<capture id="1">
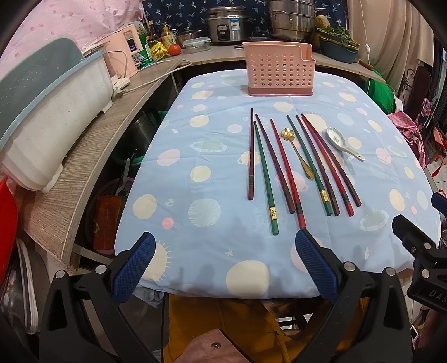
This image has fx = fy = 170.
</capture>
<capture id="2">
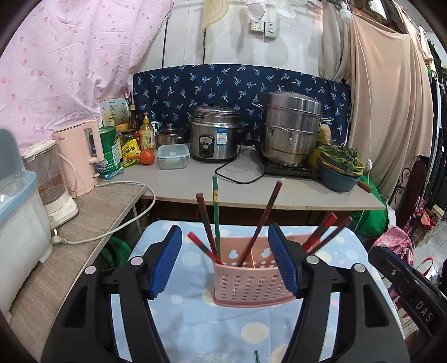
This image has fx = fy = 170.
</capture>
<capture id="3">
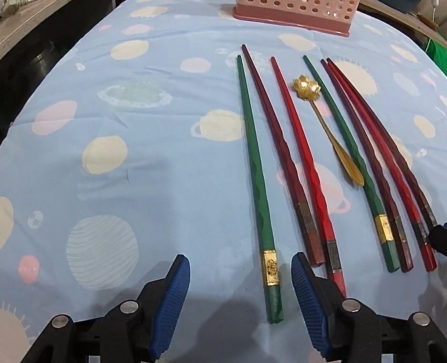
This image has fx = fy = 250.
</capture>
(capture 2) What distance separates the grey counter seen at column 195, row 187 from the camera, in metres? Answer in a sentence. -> From the lens, the grey counter seen at column 195, row 187 is about 0.618 m away.
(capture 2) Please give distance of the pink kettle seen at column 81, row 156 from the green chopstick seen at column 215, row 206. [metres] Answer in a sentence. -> The distance of the pink kettle seen at column 81, row 156 from the green chopstick seen at column 215, row 206 is about 0.510 m.
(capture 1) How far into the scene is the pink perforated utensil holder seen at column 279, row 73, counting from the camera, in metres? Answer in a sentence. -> The pink perforated utensil holder seen at column 279, row 73 lies at roughly 0.351 m from the camera.
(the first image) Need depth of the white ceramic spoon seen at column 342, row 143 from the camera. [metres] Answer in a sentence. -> The range from the camera to the white ceramic spoon seen at column 342, row 143 is 0.278 m.
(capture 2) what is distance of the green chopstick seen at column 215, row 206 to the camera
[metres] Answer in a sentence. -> The image puts the green chopstick seen at column 215, row 206 at a depth of 0.254 m.
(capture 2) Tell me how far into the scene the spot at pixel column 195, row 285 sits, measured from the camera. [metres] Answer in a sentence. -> The camera is separated from the spot at pixel column 195, row 285 by 0.315 m.
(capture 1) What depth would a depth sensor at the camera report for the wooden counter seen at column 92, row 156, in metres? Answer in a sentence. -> In camera coordinates, the wooden counter seen at column 92, row 156 has a depth of 0.261 m.
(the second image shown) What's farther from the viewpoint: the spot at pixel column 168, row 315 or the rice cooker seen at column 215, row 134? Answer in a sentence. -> Of the spot at pixel column 168, row 315 and the rice cooker seen at column 215, row 134, the one sitting further away is the rice cooker seen at column 215, row 134.
